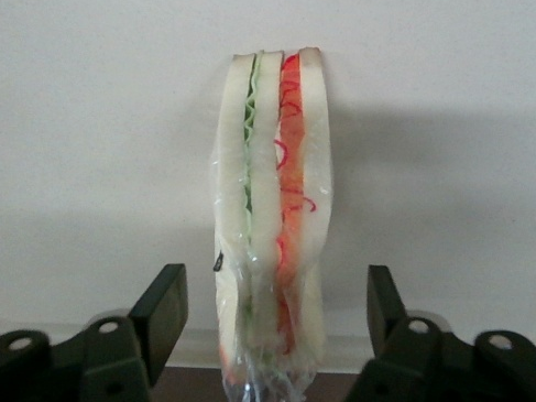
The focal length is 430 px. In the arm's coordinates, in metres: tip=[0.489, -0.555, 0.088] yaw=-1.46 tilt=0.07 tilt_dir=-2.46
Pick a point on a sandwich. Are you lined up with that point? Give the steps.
Sandwich: pixel (273, 237)
Spot straight below the gripper: (279, 280)
Error right in the image ≈ -0.003 m
Error up in the image ≈ 0.013 m
Image right, in the arm's axes = (cos(yaw), sin(yaw)) = (cos(-1.46), sin(-1.46)) = (0.111, -0.994)
Image up, in the arm's axes = (-sin(yaw), cos(yaw)) = (0.994, 0.111)
Move = error right × image right + error up × image up = -0.003 × (0.111, -0.994) + 0.013 × (0.994, 0.111) = (0.013, 0.004) m
New position = tip + move = (0.489, -0.555) + (0.013, 0.004) = (0.502, -0.551) m
Length of the move = √(0.013² + 0.004²) = 0.014 m
Lined up (within 0.02 m)? 0.014 < 0.02, so yes
